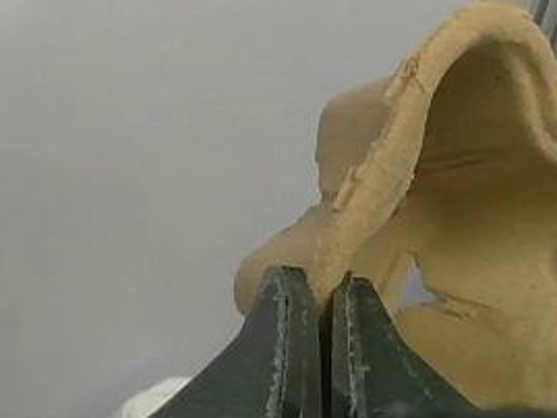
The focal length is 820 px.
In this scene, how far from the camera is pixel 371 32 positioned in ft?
2.287

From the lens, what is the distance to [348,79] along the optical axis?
715 mm

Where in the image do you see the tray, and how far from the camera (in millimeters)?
(495, 214), 211 millimeters

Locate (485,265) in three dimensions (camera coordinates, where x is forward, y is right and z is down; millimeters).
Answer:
(214, 55, 15)

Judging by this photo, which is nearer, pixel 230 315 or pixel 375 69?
pixel 375 69

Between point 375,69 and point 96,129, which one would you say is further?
point 375,69

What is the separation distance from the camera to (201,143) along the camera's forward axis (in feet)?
2.179

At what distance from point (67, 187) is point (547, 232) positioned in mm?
467

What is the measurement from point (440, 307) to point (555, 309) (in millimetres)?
30

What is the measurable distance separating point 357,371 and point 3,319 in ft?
1.985

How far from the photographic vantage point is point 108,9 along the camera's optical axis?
1.815 ft

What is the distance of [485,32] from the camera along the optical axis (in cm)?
16.1

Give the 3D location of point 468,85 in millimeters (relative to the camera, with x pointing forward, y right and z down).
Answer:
(180, 43, -28)

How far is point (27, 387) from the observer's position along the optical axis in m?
0.714

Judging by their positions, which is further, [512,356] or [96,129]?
[96,129]

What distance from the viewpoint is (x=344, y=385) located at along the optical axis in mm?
95

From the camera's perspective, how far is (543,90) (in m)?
0.180

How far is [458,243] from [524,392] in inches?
1.68
